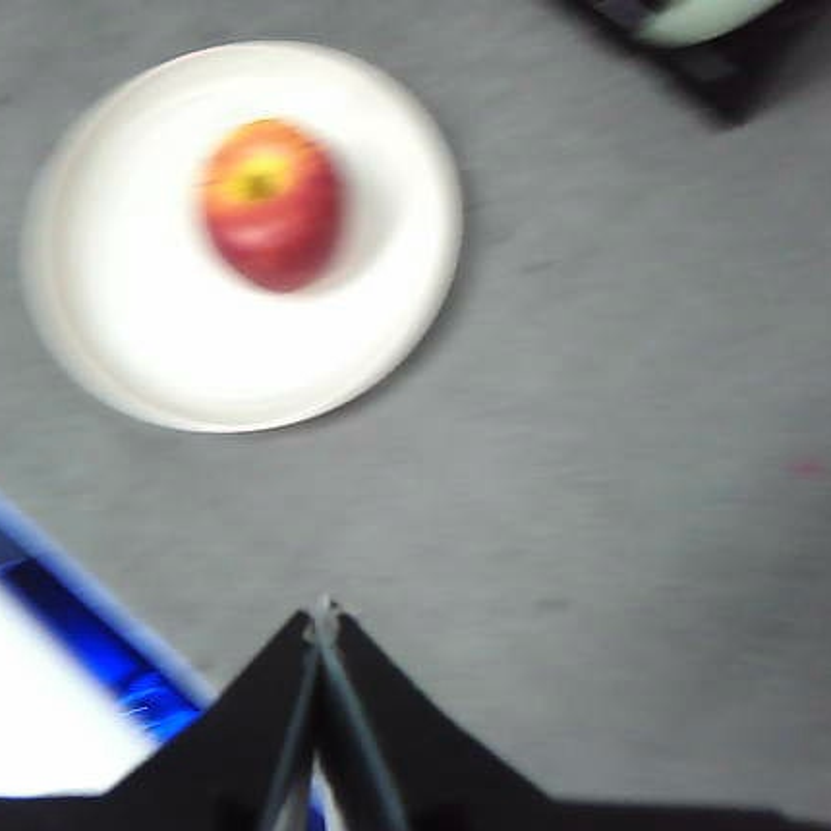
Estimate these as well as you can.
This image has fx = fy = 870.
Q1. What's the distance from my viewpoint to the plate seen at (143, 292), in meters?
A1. ~0.435 m

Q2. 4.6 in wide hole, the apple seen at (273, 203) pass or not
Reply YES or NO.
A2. YES

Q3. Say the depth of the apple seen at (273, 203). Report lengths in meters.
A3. ~0.378 m

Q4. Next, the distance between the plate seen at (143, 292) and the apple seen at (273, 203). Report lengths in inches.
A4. ~3.7 in

